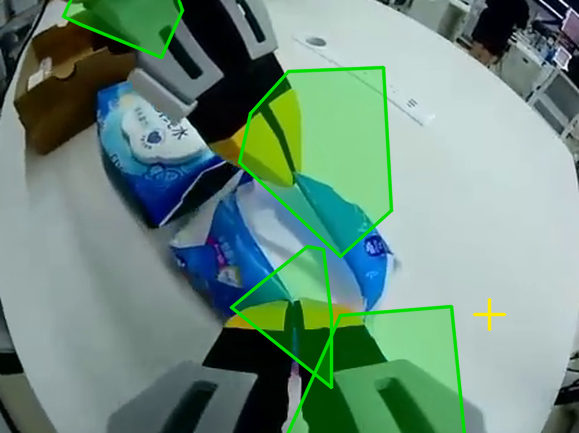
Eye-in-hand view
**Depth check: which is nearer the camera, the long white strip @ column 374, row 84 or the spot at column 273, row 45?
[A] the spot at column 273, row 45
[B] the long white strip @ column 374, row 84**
[A] the spot at column 273, row 45

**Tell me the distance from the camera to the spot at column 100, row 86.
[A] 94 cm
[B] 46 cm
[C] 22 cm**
[C] 22 cm

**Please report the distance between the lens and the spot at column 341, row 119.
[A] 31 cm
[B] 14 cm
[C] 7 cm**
[A] 31 cm

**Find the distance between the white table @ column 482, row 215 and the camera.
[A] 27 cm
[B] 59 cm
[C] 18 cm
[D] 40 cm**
[A] 27 cm

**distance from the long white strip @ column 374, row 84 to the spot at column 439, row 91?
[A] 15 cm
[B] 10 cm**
[A] 15 cm

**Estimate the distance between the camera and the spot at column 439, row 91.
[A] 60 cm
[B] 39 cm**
[B] 39 cm

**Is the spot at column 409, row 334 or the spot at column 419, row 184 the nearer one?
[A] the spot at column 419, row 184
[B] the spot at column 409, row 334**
[B] the spot at column 409, row 334

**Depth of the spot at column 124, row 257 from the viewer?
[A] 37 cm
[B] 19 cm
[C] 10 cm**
[B] 19 cm

